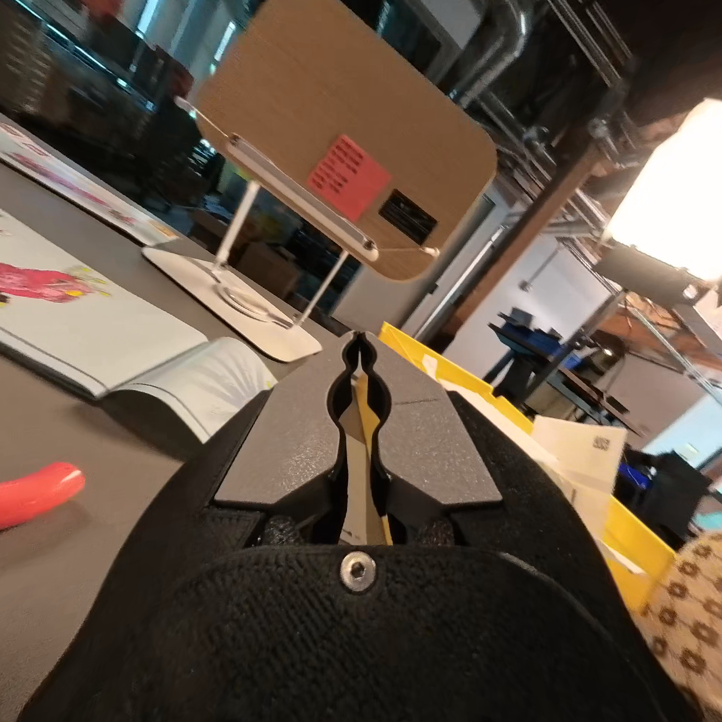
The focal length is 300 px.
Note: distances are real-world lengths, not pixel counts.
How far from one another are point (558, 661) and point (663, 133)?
3.643m

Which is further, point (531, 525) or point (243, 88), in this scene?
point (243, 88)

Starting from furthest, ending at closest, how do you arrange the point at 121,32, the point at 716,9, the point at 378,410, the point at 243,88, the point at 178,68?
the point at 178,68
the point at 121,32
the point at 716,9
the point at 243,88
the point at 378,410

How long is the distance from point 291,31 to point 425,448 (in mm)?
511

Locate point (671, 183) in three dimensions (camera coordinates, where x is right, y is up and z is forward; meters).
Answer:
(0.549, 0.314, 0.535)

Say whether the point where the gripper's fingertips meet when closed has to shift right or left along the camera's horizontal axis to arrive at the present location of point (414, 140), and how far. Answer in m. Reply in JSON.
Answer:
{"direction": "right", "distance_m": 0.068}

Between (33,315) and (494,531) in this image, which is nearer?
(494,531)

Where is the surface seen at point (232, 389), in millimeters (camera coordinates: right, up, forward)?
(-97, -21, 228)

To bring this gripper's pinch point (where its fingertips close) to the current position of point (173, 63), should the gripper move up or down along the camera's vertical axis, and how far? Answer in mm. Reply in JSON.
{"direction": "up", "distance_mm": 3569}

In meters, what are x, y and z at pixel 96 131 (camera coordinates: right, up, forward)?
(-2.648, 2.302, 3.037)

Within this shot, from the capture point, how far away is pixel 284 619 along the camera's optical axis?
4.5 centimetres

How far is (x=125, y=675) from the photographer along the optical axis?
1.58 inches

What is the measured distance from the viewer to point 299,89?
0.365m

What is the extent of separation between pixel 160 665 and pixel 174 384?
0.568ft

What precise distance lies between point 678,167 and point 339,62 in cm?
58.4

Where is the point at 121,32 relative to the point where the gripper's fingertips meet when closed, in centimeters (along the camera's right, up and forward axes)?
(-228.1, 311.7, 273.4)

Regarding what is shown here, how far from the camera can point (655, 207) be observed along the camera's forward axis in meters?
0.580

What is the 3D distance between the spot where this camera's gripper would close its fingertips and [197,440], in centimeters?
12.3

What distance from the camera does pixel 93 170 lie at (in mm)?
2862

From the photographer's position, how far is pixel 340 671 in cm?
4.0

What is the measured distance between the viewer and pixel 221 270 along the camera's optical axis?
0.443 metres

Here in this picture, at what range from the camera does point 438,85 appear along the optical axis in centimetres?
298.8

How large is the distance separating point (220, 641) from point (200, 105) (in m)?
0.487

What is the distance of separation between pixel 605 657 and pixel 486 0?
3.223m

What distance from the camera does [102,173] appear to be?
9.655ft

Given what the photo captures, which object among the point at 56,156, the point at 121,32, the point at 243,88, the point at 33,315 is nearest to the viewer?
the point at 33,315

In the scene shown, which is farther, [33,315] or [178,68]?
[178,68]
